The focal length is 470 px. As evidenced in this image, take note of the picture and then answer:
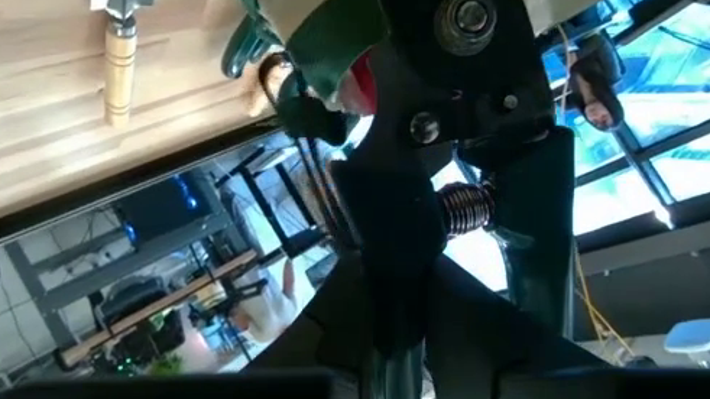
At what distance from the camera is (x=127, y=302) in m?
2.80

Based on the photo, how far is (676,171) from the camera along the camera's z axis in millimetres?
3181

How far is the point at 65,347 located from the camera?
2.49 metres

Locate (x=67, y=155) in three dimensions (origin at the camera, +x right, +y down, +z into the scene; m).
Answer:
(-0.257, -0.040, 0.417)

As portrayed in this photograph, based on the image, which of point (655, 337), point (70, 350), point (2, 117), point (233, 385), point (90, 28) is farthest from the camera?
point (655, 337)

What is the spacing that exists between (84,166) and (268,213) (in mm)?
3183

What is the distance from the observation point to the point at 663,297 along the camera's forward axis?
3.42 metres

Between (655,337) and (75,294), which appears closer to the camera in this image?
(75,294)

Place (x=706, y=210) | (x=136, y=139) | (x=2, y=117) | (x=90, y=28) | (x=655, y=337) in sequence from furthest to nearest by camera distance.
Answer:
(x=655, y=337)
(x=706, y=210)
(x=136, y=139)
(x=2, y=117)
(x=90, y=28)

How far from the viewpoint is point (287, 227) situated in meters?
3.65

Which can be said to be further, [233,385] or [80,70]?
[80,70]

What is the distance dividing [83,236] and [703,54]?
398.7 cm

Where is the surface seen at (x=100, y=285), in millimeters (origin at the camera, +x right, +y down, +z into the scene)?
(-1388, 468, 2564)

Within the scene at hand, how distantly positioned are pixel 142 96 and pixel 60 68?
0.10 m

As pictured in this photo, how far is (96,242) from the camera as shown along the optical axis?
2839mm

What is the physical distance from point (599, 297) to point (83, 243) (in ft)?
12.44

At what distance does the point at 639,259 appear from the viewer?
3492 millimetres

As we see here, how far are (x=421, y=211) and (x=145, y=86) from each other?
35.2cm

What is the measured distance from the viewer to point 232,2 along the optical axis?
338 mm

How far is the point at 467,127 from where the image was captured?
0.11 meters

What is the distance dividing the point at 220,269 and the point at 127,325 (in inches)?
23.52

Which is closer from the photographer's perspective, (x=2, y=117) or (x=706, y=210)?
(x=2, y=117)

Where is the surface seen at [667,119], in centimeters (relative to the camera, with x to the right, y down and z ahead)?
(212.2, -54.6, 314.0)
